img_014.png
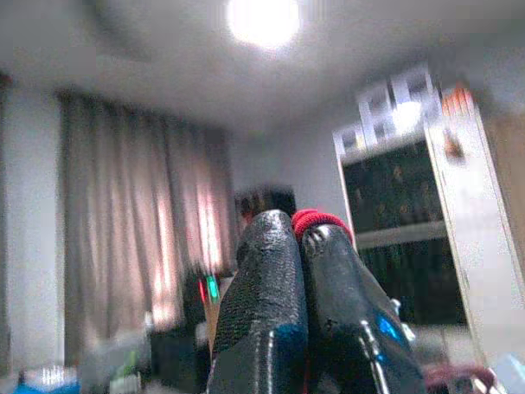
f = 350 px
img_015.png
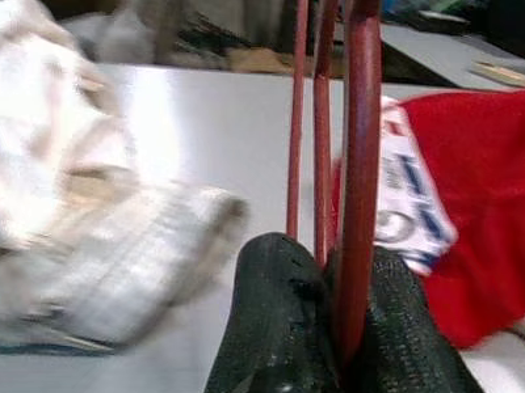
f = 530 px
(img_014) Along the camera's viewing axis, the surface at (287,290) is 6cm out.
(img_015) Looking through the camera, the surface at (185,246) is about 29cm away.
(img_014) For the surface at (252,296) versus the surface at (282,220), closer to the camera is the surface at (252,296).
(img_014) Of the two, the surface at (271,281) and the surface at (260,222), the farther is the surface at (260,222).
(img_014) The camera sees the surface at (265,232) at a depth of 8cm.
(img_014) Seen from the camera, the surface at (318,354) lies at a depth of 6cm.
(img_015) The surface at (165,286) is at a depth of 28cm.
